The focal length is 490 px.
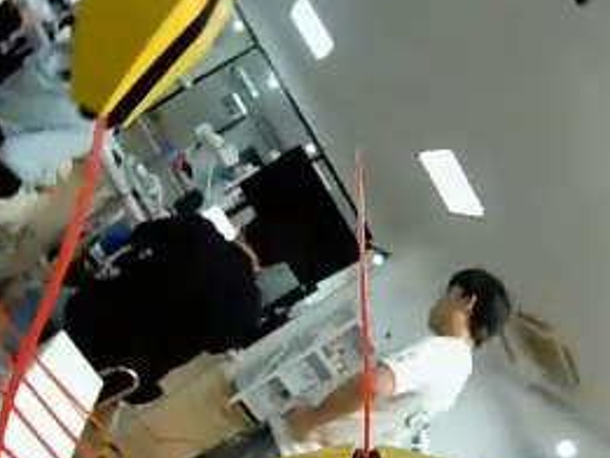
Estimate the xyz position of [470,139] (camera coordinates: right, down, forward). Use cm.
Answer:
(110.4, -61.1, 314.0)

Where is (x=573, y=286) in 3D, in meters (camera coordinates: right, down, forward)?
(1.767, 0.381, 2.898)

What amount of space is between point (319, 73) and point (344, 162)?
105.4cm

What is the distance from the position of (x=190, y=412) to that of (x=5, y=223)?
235.5 centimetres

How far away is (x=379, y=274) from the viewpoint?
5.171 m

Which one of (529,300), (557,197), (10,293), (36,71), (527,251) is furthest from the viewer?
(529,300)

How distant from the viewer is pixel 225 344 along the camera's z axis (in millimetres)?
1516

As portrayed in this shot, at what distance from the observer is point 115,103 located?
100 mm

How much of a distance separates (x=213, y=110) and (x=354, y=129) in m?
1.570

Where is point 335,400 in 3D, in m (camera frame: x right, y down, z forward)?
(0.075, 0.463, 1.273)

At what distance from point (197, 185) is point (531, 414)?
4126 millimetres

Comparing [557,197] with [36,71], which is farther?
[557,197]

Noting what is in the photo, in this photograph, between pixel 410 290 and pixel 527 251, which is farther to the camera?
pixel 410 290

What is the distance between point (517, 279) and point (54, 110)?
11.445ft

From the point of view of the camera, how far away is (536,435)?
4864 millimetres

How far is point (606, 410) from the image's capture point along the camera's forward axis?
10.539ft

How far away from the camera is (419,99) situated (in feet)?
11.477

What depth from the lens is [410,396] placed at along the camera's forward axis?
1.331 m

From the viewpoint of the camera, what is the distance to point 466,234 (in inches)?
161.32

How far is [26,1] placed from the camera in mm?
1491

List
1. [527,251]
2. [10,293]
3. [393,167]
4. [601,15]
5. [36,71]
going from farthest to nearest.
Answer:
[393,167] > [527,251] > [10,293] > [601,15] > [36,71]

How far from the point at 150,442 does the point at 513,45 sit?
9.167ft
